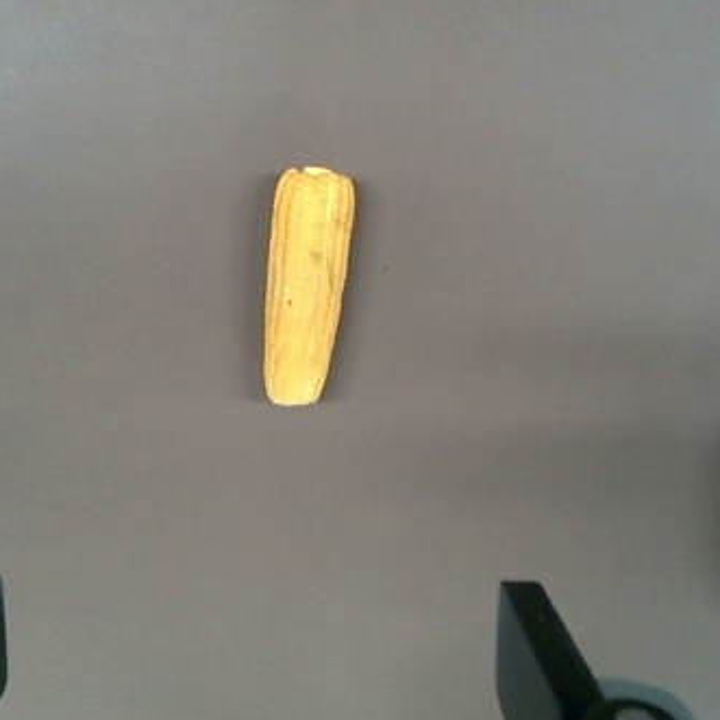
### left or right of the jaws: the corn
right

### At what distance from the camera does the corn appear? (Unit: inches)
20.6

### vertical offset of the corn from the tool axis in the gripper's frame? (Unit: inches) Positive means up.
2.4

